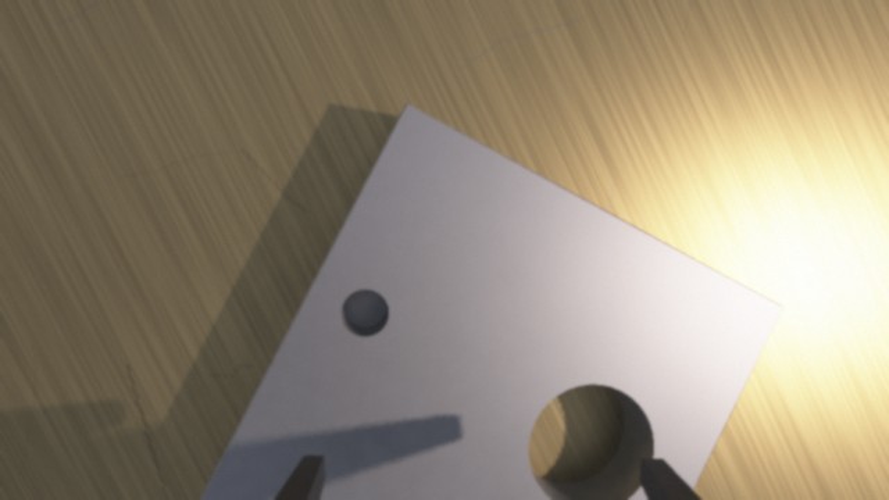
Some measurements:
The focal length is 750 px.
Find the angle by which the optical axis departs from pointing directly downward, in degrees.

about 6 degrees

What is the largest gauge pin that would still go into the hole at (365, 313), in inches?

about 0.5 inches

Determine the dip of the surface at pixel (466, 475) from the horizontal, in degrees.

about 0 degrees

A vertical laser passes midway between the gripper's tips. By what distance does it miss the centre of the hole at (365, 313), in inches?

about 1.5 inches

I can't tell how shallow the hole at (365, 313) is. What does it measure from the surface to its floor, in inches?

about 0.8 inches

